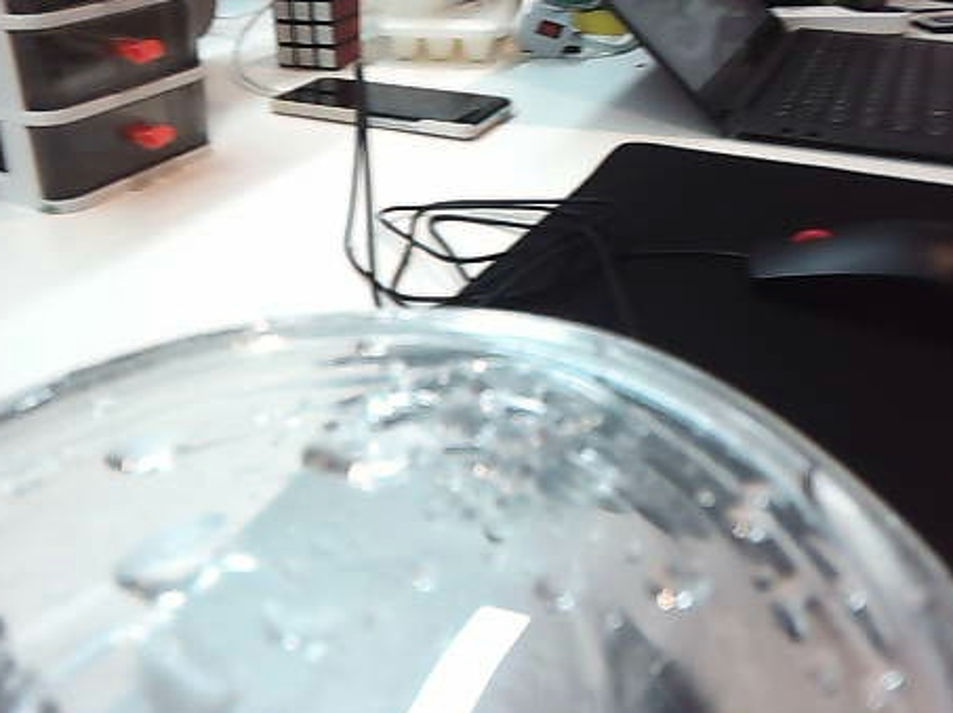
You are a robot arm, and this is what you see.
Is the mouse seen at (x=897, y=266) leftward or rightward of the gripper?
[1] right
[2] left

[1] right

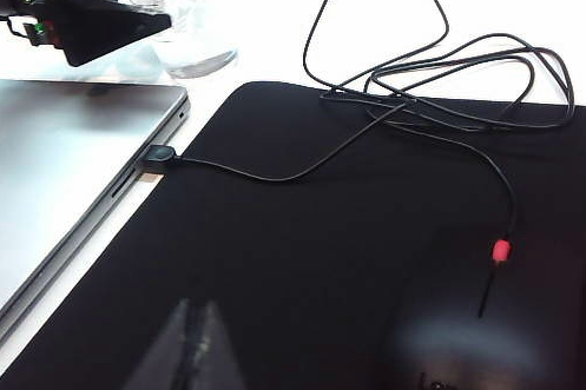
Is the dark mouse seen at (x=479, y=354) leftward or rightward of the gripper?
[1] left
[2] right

[2] right

